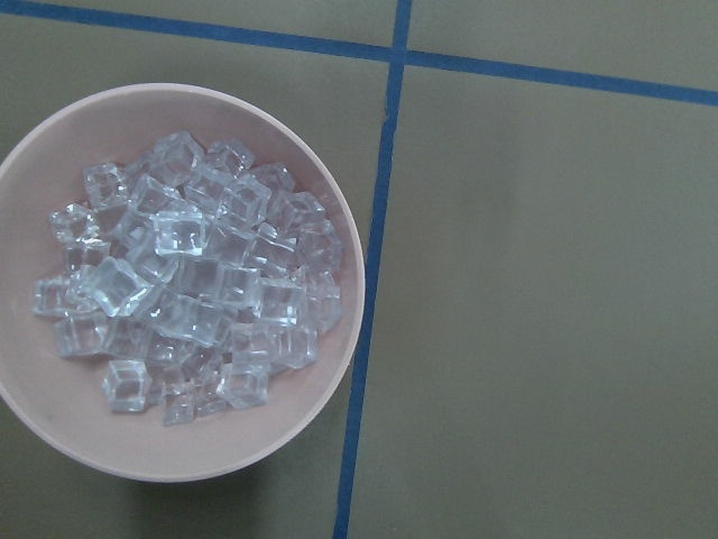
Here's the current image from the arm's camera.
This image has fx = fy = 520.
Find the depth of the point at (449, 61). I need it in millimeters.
Approximately 358 mm.
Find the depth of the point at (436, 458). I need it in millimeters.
Approximately 370 mm.
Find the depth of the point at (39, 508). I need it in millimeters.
Approximately 361 mm.
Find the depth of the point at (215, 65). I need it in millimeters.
Approximately 354 mm.
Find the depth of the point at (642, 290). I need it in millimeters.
Approximately 369 mm.
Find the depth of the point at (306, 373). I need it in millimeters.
Approximately 313 mm.
